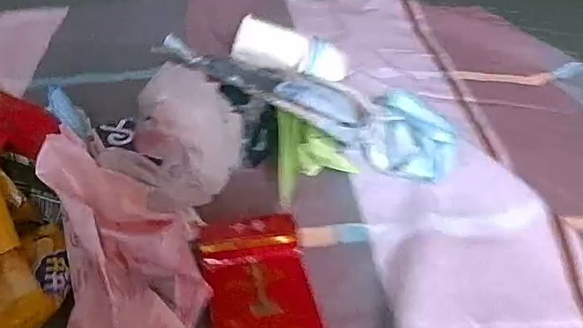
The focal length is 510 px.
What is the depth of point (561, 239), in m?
0.31
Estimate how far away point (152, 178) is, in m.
0.29
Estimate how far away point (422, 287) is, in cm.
29.0
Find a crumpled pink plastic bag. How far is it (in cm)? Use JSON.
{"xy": [125, 269], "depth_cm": 24.7}
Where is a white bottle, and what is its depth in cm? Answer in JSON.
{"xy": [284, 45], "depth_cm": 36.7}
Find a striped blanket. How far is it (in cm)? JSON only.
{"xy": [480, 211], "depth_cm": 33.0}
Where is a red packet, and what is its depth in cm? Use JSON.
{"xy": [267, 309], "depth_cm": 26.1}
